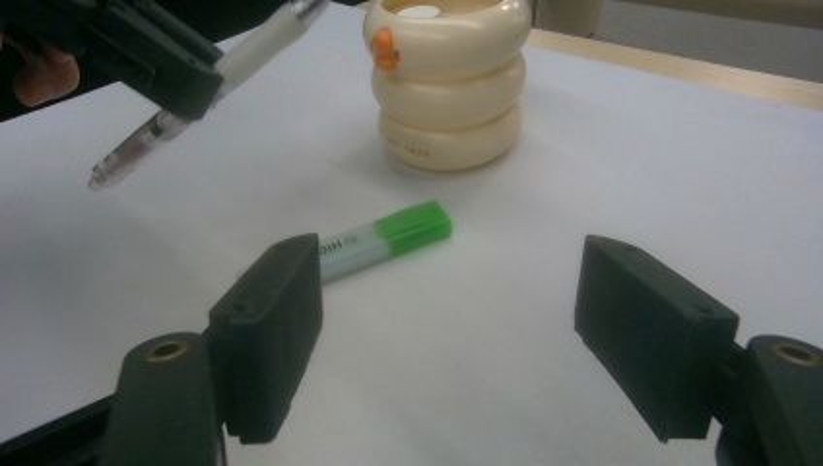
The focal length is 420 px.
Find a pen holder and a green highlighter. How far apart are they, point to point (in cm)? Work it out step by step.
Pen holder: at (449, 65), depth ≈ 23.4 cm
Green highlighter: at (416, 228), depth ≈ 23.7 cm
Difference in the image plane ≈ 9.2 cm
Depth difference = 23.7 − 23.4 = 0.3 cm
Straight-line distance = √(difference in the image plane² + depth difference²) = √(9.2² + 0.3²) = 9.2 cm
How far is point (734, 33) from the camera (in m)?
1.78
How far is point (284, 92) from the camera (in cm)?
40.0
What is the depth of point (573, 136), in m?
0.31
